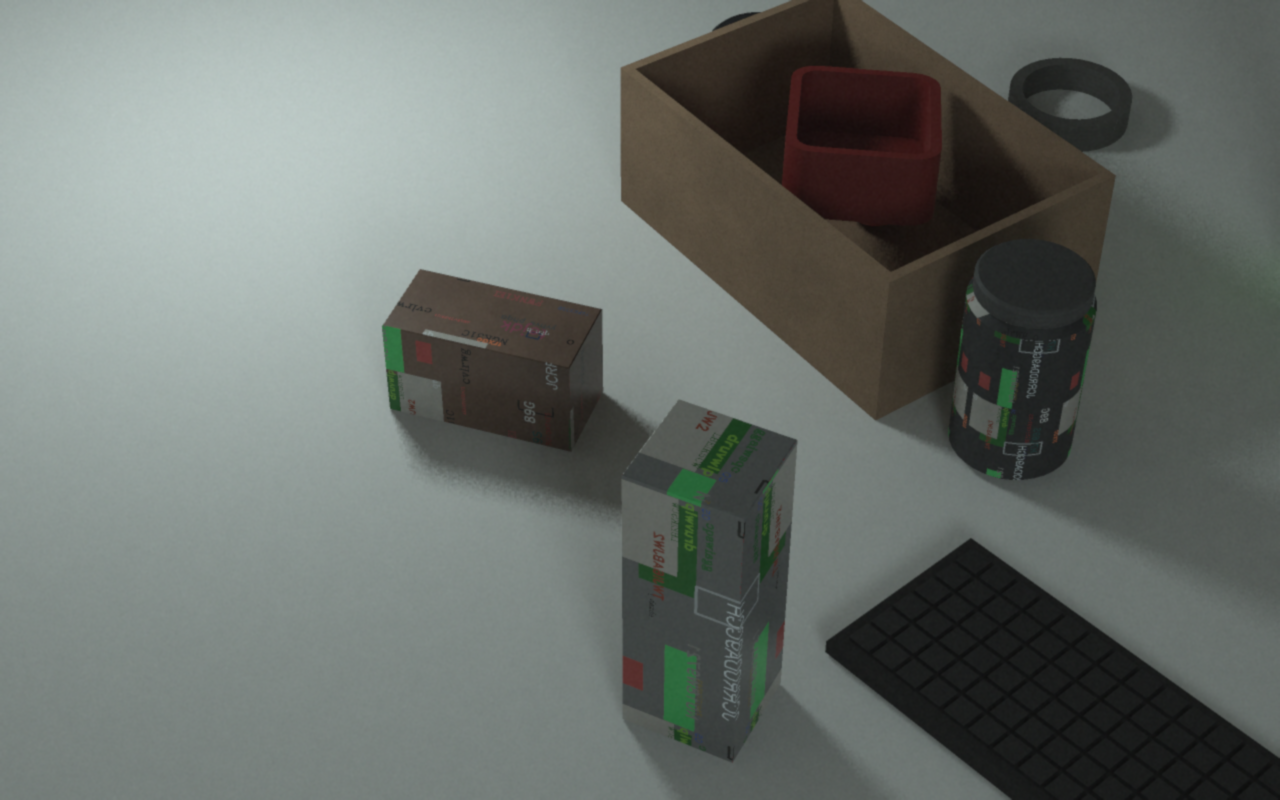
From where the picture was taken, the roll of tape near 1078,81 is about 1.77 m away.
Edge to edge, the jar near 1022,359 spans 0.08 m.
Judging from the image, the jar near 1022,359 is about 0.16 m long.
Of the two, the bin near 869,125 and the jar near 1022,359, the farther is the bin.
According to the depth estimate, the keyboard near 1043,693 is 1.29 m from the camera.
